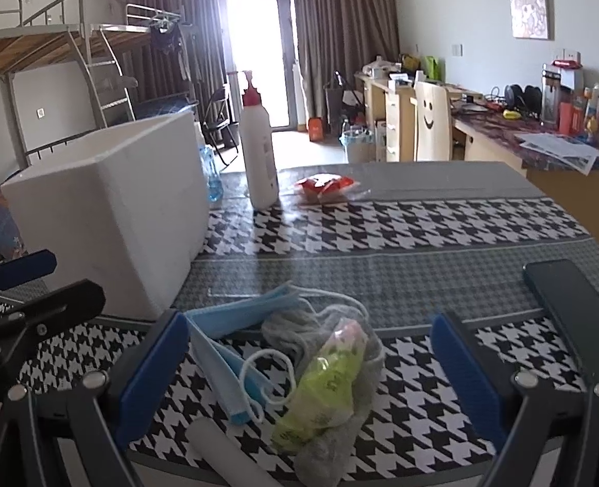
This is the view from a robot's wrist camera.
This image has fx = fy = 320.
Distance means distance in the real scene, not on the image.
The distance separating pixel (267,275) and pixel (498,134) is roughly 80.2 cm.
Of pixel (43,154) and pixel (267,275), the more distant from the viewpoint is pixel (43,154).
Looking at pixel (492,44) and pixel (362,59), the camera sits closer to pixel (492,44).
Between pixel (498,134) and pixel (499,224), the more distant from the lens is pixel (498,134).
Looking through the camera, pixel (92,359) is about 23.5 cm away.
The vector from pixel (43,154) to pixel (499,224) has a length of 296.7 cm.
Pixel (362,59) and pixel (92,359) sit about 385.4 cm from each other.
